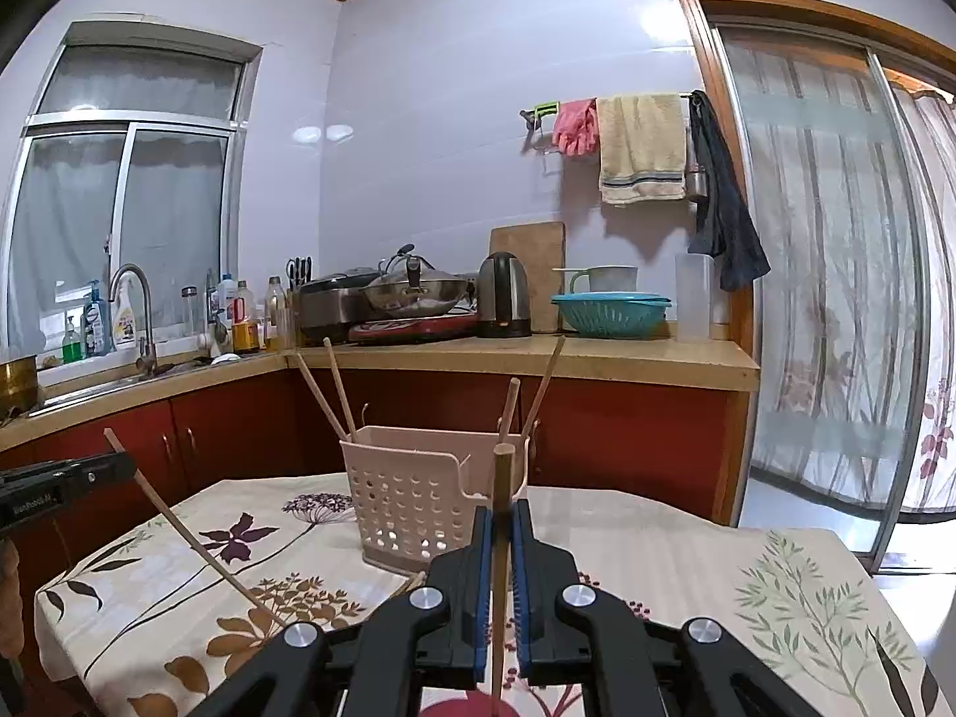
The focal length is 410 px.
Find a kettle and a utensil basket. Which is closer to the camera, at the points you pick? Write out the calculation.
Kettle: at (501, 283), depth ~ 99.6 cm
Utensil basket: at (416, 483), depth ~ 36.8 cm
Compare the depths: 36.8 < 99.6
Closer to the camera: utensil basket
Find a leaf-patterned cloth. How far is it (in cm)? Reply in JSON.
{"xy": [791, 593], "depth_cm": 30.9}
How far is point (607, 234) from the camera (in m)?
1.101
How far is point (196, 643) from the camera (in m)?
0.259
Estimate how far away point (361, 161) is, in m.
1.459
